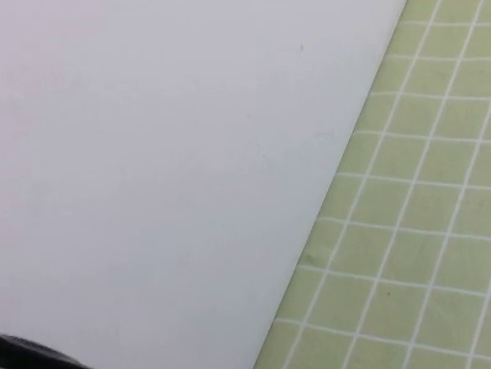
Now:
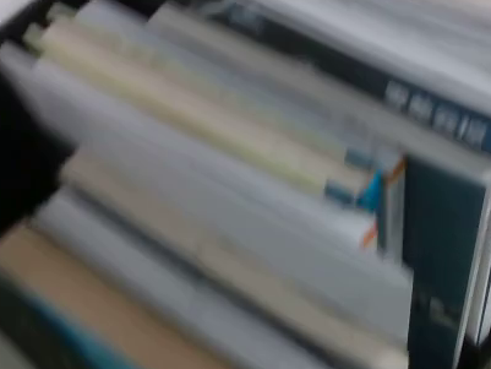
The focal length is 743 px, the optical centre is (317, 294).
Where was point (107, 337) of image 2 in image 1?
out of view
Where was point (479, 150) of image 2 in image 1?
out of view
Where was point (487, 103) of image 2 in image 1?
out of view
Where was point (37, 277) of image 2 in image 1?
out of view
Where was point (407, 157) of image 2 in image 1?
out of view
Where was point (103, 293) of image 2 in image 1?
out of view
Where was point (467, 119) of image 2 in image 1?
out of view
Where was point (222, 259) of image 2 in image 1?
out of view
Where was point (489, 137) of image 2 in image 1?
out of view
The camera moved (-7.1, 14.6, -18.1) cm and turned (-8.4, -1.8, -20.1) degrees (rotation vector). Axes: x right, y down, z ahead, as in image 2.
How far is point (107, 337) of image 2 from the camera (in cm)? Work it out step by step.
Same point in image 1: out of view, so can't triangulate
Depth ≈ 32.1 cm
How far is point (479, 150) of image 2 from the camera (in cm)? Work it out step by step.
Same point in image 1: out of view, so can't triangulate
Depth ≈ 30.8 cm
